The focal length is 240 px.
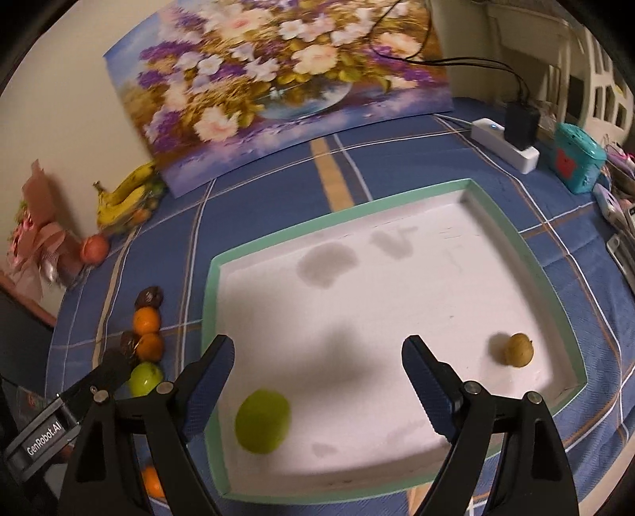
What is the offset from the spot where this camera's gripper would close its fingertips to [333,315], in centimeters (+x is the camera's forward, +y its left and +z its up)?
(7.6, -1.4, 0.0)

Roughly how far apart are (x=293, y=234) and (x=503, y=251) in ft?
0.696

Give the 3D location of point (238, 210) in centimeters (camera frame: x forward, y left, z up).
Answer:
(32.6, 11.0, 8.8)

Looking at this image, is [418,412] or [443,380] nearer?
[443,380]

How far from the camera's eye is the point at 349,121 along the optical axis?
369 millimetres

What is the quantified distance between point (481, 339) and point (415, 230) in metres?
0.125

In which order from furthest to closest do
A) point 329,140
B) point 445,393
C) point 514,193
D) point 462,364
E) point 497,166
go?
point 329,140
point 497,166
point 514,193
point 462,364
point 445,393

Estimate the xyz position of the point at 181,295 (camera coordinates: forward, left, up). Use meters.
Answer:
(0.275, 0.172, -0.029)

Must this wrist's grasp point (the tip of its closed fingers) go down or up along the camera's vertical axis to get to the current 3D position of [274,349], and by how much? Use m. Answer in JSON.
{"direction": "down", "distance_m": 0.031}

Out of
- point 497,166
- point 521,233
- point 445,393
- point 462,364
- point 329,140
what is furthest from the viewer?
point 329,140

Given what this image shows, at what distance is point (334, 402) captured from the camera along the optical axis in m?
0.166

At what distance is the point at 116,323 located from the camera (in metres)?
0.288

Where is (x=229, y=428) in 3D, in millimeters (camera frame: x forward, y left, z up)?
(168, 74, -134)

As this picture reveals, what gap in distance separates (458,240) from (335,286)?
131 millimetres

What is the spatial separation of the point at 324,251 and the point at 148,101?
0.434 metres

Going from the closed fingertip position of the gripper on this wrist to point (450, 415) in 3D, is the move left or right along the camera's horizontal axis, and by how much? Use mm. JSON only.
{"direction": "right", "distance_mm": 42}

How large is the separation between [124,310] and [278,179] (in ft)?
1.056

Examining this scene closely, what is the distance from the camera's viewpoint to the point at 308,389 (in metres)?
0.176

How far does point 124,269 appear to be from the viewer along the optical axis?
0.358 metres

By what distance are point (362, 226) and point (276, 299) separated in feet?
0.369

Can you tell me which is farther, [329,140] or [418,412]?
[329,140]

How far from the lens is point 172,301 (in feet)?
0.896

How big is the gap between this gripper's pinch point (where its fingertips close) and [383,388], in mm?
77

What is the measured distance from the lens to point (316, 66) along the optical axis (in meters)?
0.296

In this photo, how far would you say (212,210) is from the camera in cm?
35.0

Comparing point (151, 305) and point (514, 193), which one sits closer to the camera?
point (514, 193)

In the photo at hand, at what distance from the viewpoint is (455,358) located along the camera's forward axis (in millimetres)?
156
